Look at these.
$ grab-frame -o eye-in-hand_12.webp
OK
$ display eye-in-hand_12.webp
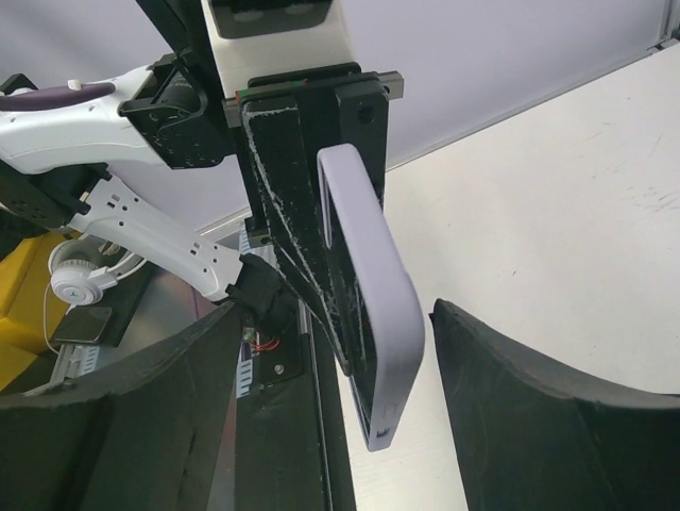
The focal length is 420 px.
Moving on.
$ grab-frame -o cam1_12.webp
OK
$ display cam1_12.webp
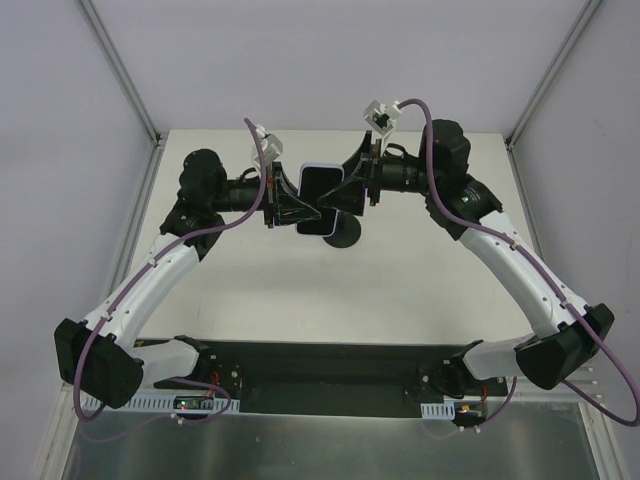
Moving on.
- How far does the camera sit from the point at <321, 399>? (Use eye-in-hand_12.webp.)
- It's 56.9 cm away.
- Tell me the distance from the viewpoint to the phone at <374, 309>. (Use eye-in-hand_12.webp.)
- Somewhere near 9.7 cm.
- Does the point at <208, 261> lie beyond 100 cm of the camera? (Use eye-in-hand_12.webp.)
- no
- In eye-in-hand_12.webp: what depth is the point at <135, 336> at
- Approximately 81.1 cm.
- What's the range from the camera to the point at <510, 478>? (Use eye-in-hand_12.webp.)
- About 8.3 cm.
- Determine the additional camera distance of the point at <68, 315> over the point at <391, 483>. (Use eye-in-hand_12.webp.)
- Roughly 41.8 cm.
